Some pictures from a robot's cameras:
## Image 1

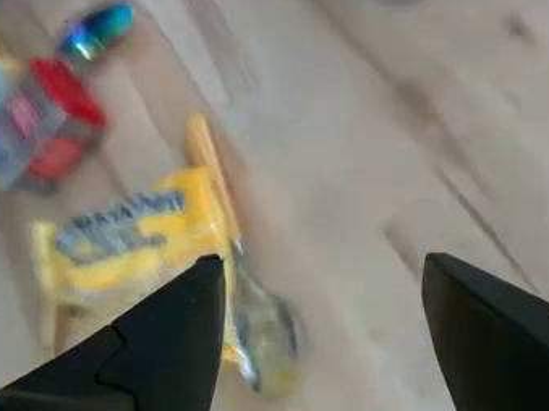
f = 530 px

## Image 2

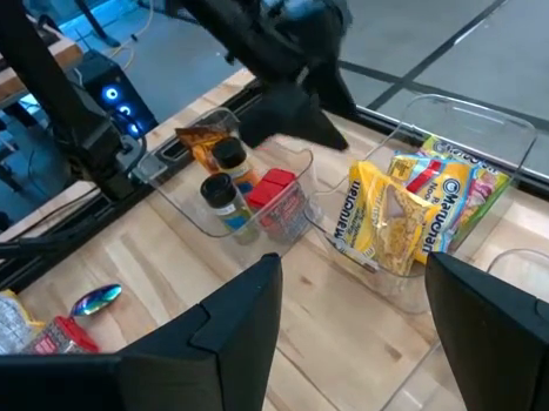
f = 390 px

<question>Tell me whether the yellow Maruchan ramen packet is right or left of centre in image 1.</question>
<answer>left</answer>
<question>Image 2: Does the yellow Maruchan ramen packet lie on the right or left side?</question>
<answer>right</answer>
